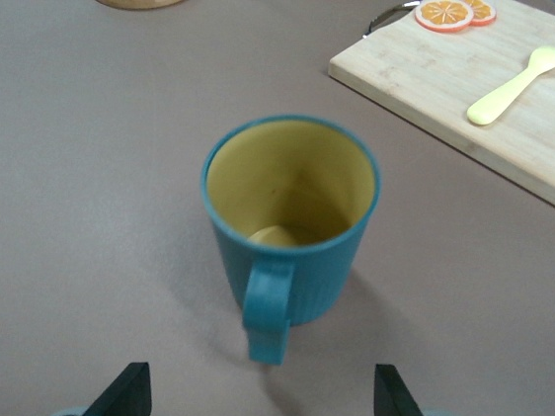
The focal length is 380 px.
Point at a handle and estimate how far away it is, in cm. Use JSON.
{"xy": [267, 321], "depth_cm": 15.5}
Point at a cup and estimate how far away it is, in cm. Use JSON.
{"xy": [290, 182], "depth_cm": 22.8}
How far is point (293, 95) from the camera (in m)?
0.354
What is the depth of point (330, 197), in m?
0.224
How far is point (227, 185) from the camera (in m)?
0.200
